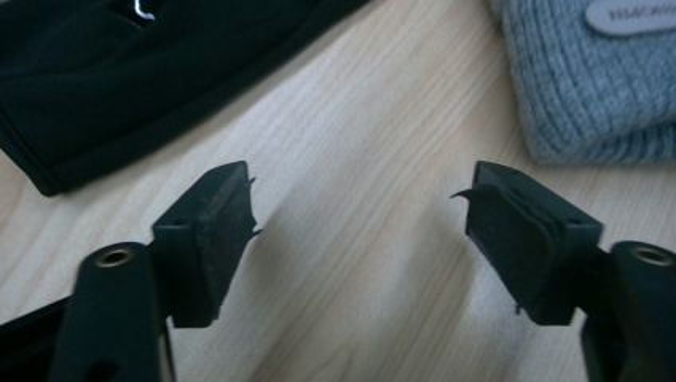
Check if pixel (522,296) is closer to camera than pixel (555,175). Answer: Yep.
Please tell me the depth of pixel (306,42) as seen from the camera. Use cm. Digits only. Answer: 13.3
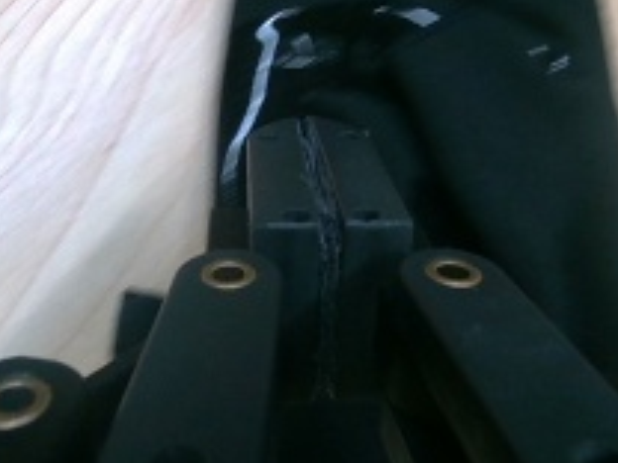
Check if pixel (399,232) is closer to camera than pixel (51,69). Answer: Yep.
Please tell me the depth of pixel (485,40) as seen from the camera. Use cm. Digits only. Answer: 15.7
